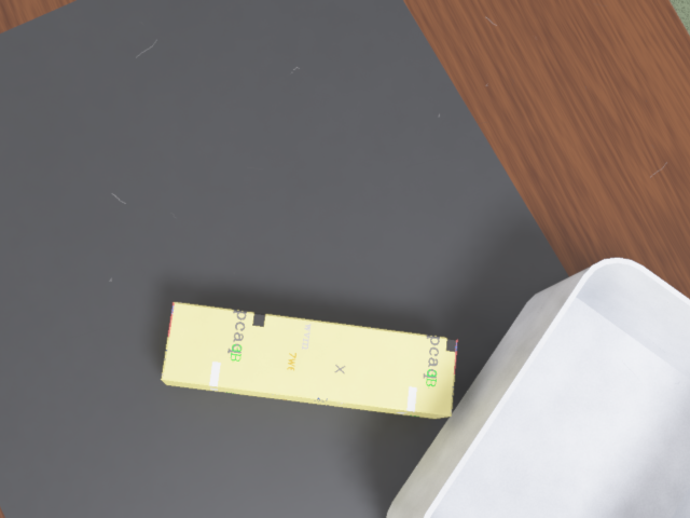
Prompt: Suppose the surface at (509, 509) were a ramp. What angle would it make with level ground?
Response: 0 degrees

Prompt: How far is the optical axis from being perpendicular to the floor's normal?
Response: 76 degrees

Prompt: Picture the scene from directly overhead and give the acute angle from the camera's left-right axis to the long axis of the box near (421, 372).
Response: 6 degrees

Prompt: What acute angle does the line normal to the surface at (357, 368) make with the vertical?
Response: 0 degrees

